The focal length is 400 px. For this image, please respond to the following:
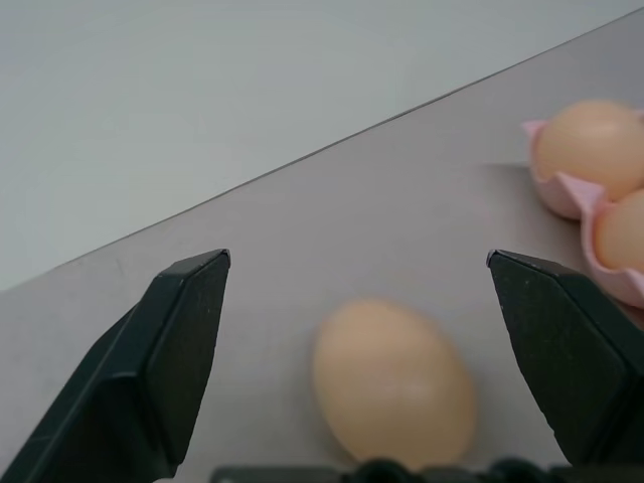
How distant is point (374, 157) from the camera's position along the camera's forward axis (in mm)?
205

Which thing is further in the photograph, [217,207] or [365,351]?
[217,207]

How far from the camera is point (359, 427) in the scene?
97 mm

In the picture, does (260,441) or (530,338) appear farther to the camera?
(260,441)

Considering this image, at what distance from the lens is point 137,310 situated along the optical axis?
0.223 feet

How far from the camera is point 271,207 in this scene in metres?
0.18

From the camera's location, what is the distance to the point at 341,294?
0.480ft

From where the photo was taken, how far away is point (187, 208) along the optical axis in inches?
7.02

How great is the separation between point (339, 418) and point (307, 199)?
4.15 inches

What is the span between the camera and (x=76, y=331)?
137 millimetres

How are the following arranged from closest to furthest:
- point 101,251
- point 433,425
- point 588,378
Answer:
1. point 588,378
2. point 433,425
3. point 101,251

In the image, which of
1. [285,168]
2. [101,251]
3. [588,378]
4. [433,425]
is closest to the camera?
[588,378]

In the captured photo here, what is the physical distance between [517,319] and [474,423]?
3.4cm

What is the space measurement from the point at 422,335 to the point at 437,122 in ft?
0.52

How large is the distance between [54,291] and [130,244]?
3.2cm

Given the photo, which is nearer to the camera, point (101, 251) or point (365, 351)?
point (365, 351)

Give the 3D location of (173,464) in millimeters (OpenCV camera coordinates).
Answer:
(-26, 39, 69)

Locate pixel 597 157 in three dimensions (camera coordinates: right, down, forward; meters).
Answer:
(0.104, -0.033, 0.147)

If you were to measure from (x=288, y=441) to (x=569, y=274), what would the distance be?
0.08m

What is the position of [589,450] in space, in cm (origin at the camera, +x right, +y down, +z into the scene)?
(4.5, 3.5, 6.5)

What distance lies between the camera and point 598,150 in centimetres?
14.7

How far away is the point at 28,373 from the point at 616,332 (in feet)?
0.52

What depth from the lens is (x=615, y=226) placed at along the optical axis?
0.436 ft
